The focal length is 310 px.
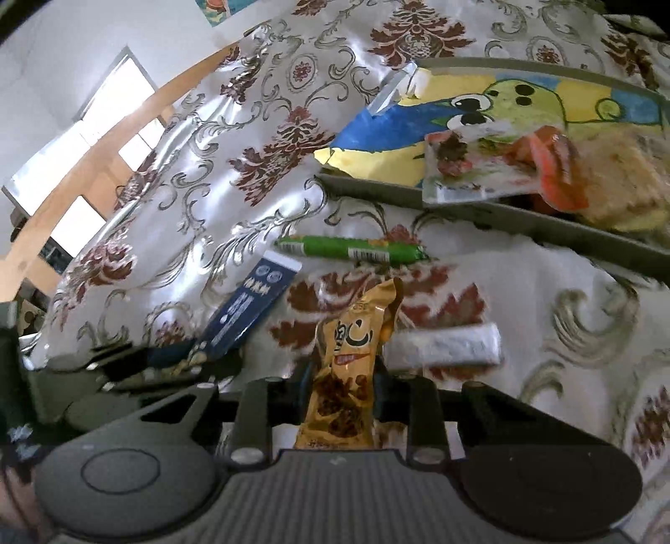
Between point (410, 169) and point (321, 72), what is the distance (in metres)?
0.272

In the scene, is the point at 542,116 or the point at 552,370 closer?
the point at 552,370

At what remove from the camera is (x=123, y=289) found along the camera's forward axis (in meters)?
0.264

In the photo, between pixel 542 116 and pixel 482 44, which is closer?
pixel 542 116

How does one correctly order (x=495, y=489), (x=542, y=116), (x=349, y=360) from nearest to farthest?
(x=495, y=489), (x=349, y=360), (x=542, y=116)

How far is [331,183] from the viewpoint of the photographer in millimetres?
301

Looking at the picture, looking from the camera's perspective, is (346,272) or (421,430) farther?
(346,272)

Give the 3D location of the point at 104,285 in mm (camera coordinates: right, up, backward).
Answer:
(-262, 6, -275)

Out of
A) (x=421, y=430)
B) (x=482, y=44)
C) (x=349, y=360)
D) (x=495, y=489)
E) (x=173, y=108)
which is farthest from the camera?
(x=173, y=108)

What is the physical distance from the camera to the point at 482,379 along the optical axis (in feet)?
0.531

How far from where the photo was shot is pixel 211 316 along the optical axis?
0.257 m

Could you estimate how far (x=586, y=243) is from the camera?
0.155m

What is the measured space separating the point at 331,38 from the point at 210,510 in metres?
0.595

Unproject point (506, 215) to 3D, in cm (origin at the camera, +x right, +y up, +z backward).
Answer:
(11.7, 5.3, -19.2)

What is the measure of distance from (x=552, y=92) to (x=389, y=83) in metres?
0.210

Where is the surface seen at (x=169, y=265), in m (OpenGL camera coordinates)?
(-0.175, 0.025, -0.288)

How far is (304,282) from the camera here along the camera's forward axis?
0.253 m

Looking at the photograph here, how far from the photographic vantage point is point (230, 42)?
841 mm

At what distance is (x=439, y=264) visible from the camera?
0.207m

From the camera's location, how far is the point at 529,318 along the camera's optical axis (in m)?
0.161

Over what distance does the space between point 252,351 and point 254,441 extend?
0.566 ft

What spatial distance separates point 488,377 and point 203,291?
0.253 m

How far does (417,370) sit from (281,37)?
68.1 cm
